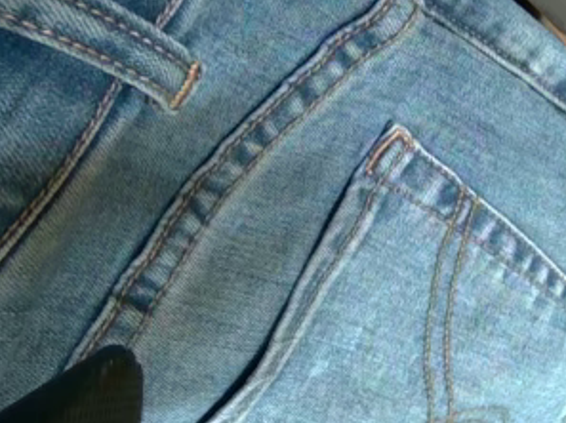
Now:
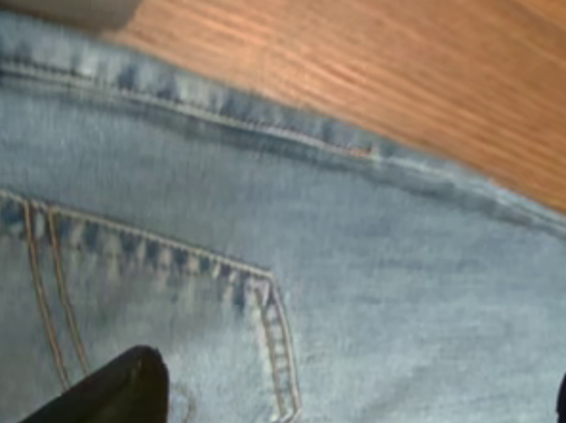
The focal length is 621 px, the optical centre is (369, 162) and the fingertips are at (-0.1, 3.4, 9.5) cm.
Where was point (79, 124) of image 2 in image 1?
[541, 122]
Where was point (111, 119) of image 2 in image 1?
[564, 125]
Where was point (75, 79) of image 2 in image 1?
[522, 71]
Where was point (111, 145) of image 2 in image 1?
[550, 151]
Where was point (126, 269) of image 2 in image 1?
[509, 277]
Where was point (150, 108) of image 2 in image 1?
out of view
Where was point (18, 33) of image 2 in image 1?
[502, 12]
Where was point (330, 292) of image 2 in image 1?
out of view
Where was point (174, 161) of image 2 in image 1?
out of view
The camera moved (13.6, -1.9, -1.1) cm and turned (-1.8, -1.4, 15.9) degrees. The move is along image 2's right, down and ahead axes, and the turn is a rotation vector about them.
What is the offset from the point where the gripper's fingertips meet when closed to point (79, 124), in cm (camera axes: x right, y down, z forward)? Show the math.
Match in image 1: (541, 122)
Lens distortion: small
Corrected for the turn = (541, 122) rotated by (1.8, 1.4, -15.9) degrees = (537, 54)
Shift in x = 537 − 79 = 458 px
Pixels from centre = 537 − 369 = 168 px
Depth = (focal length × move right − pixels from centre × move ahead) / shift = (621 × 13.6 − 168 × (-1.1)) / 458 = (8445.6 − (-184.8)) / 458 = 8630.4 / 458 = 18.8 cm
Right of the camera = (x − centre x) × depth / focal length = (79 − 369) × 18.8 / 621 = -8.8 cm
Down from the camera = (y − centre y) × depth / focal length = (124 − 162) × 18.8 / 621 = -1.2 cm
From the fingertips = (right, down, depth) − fingertips = (-8.8, -1.2, 18.8) − (-0.1, 3.4, 9.5) = (-8.7, -4.6, 9.3) cm
Between the fingers? no
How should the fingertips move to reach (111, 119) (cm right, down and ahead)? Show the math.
Match in image 1: (564, 125)
Lens distortion: small
Corrected for the turn = (564, 125) rotated by (1.8, 1.4, -15.9) degrees = (561, 50)
Shift in x = 561 − 111 = 450 px
Pixels from centre = 561 − 369 = 192 px
Depth = (focal length × move right − pixels from centre × move ahead) / shift = (621 × 13.6 − 192 × (-1.1)) / 450 = (8445.6 − (-211.2)) / 450 = 8656.8 / 450 = 19.2 cm
Right of the camera = (x − centre x) × depth / focal length = (111 − 369) × 19.2 / 621 = -8.0 cm
Down from the camera = (y − centre y) × depth / focal length = (119 − 162) × 19.2 / 621 = -1.3 cm
From the fingertips = (right, down, depth) − fingertips = (-8.0, -1.3, 19.2) − (-0.1, 3.4, 9.5) = (-7.9, -4.7, 9.7) cm
Between the fingers? no
